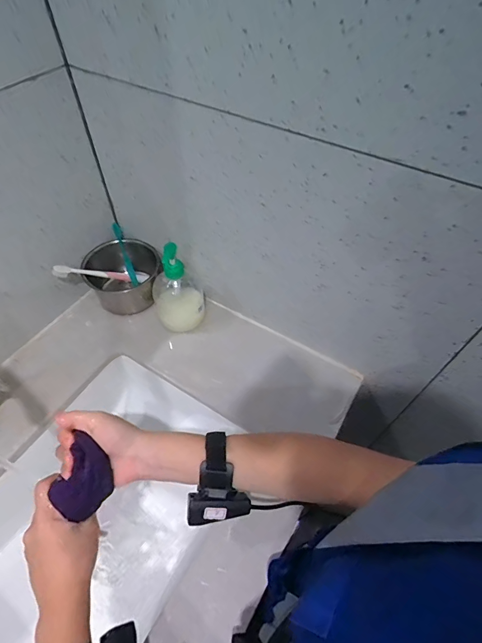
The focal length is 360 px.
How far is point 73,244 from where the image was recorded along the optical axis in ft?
2.049

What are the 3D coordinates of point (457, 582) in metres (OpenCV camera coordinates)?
(0.125, 0.150, 0.206)

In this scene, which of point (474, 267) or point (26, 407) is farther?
point (26, 407)

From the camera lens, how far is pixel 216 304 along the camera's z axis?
695 mm

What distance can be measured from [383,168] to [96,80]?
393 millimetres

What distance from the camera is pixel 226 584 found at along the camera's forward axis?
0.434 metres

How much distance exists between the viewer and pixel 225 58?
0.364 metres

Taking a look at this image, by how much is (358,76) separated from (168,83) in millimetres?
224

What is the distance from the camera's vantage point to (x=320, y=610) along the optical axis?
0.917 feet

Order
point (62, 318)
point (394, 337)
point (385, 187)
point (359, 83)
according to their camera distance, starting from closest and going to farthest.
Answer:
point (359, 83)
point (385, 187)
point (394, 337)
point (62, 318)

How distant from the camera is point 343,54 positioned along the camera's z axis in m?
0.309

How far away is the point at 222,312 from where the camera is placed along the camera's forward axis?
0.690 m

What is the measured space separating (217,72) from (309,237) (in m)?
0.212

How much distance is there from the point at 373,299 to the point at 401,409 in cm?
23.9

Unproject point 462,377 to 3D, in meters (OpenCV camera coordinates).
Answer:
(0.306, 0.078, 0.495)

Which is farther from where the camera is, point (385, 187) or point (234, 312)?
point (234, 312)

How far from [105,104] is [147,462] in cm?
47.6

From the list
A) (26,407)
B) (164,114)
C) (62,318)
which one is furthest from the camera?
(62,318)

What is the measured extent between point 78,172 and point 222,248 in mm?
261

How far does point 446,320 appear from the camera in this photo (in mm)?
442

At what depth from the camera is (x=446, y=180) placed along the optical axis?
0.333 meters

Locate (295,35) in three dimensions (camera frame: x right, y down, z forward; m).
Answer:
(0.048, -0.252, 0.316)

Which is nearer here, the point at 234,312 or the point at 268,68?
the point at 268,68
